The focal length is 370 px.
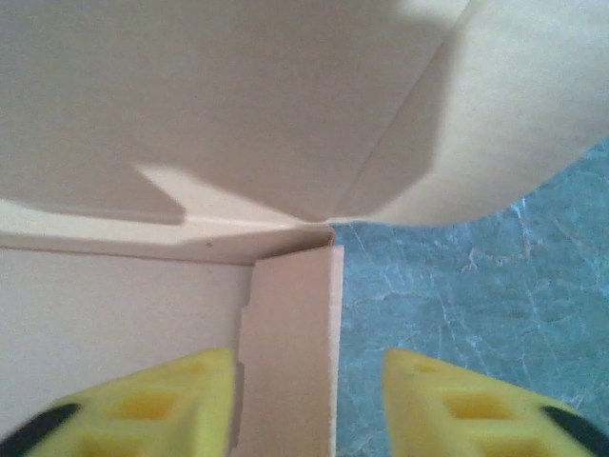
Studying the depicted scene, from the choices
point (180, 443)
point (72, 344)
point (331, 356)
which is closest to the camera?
point (180, 443)

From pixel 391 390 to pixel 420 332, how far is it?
0.075 metres

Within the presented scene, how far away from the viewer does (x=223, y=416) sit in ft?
0.276

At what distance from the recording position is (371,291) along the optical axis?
15.6cm

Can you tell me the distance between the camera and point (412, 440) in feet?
0.232

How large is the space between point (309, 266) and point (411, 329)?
0.067m

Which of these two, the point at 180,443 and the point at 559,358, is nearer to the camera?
the point at 180,443

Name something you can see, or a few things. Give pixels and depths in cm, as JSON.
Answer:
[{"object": "table", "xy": [457, 286], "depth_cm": 16.5}]

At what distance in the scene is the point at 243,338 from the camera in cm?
13.4

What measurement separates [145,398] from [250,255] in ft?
0.231

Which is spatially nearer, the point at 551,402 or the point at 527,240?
the point at 551,402

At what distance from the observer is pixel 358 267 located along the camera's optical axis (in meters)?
0.158

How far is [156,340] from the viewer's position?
0.134 m

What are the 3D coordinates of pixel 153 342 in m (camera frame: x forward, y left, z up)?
(0.134, 0.056, -0.042)

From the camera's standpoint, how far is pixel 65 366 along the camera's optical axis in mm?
126

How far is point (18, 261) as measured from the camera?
132 millimetres

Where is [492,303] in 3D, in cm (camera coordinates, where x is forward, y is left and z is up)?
(16.6, -8.3, -3.5)
